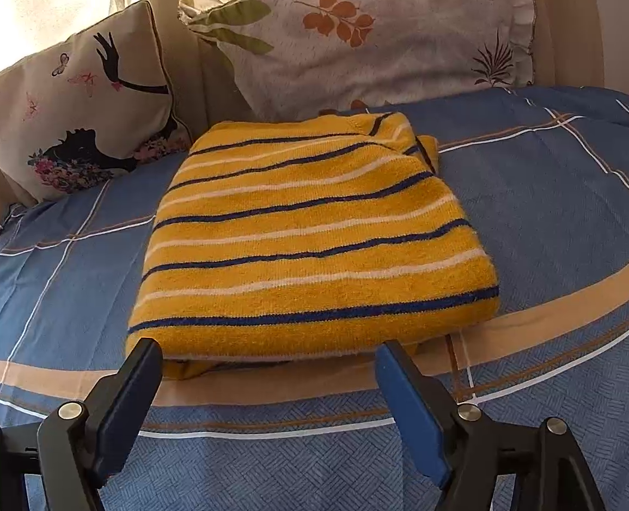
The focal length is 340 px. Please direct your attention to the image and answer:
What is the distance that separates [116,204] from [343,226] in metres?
0.35

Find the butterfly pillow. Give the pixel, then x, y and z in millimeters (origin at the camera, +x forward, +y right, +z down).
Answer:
[72,107], at (318, -307, -195)

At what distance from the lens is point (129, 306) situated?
248mm

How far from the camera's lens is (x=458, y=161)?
0.29 meters

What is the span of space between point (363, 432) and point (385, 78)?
0.41 metres

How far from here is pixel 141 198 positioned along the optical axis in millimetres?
383

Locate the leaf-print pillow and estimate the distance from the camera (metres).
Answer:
(372, 23), 0.329 metres

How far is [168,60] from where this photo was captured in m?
0.39

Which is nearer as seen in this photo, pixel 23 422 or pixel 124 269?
pixel 23 422

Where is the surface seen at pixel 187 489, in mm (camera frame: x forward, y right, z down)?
(134, -61, 123)

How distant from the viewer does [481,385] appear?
0.15m

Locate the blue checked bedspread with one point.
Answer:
(562,215)

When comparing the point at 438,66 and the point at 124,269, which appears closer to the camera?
the point at 124,269

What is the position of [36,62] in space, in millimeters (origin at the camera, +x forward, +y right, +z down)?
(267, -353, -258)

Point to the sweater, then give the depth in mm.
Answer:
(306, 236), 201 mm

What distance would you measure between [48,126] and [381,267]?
45.9cm

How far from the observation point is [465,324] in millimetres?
156

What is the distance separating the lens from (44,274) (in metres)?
0.32

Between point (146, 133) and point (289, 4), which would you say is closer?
point (289, 4)

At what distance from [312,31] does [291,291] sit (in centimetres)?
33.4

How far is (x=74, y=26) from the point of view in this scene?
1.127 feet
